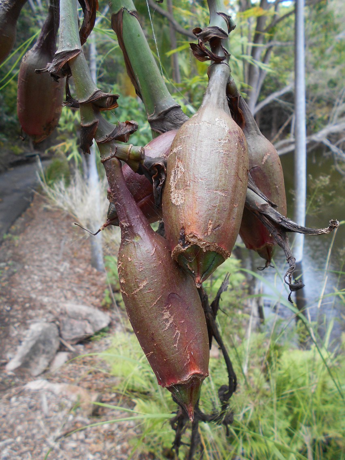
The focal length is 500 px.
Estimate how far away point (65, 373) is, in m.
2.17
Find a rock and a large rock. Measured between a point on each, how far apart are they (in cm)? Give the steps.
Rock: pixel (69, 392), depth ≈ 190.7 cm
Large rock: pixel (36, 349), depth ≈ 221.7 cm
Offset across the image ≈ 22.7 cm
Depth offset = 221.7 − 190.7 = 31.0 cm
Total distance = √(offset across the image² + depth offset²) = √(22.7² + 31.0²) = 38.4 cm
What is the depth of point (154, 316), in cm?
92.5
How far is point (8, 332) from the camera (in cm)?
234.9
